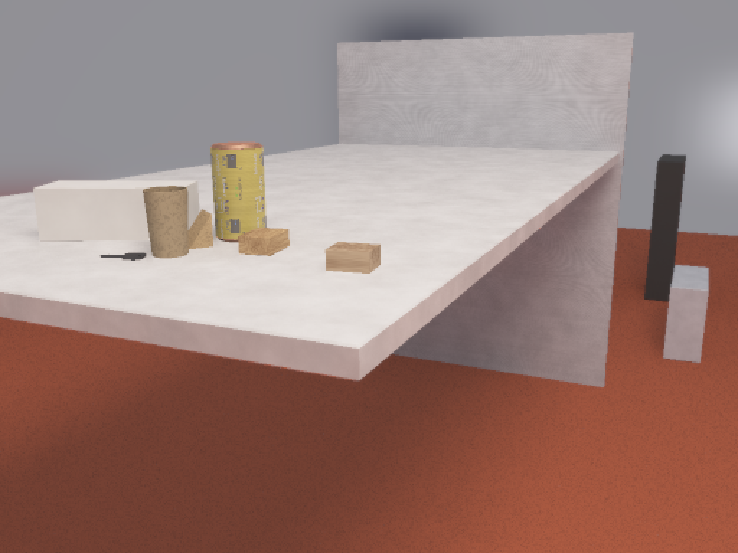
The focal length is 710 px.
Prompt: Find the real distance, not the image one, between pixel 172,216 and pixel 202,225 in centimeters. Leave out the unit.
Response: 6.7

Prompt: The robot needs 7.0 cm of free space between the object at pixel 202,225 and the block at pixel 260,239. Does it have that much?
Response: Nope.

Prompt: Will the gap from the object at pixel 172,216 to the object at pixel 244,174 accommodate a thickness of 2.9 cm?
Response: Yep.

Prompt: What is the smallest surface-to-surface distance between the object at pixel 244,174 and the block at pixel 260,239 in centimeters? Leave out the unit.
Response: 1.8

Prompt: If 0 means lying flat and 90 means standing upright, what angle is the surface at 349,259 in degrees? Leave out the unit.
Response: 90

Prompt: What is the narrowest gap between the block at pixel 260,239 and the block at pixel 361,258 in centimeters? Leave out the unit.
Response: 8.6

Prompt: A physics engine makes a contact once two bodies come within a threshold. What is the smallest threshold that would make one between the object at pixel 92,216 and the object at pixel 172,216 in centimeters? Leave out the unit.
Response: 5.4

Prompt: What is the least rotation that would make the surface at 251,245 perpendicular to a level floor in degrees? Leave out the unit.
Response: 1

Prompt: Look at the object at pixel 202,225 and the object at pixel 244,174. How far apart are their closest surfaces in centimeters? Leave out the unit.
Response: 1.5

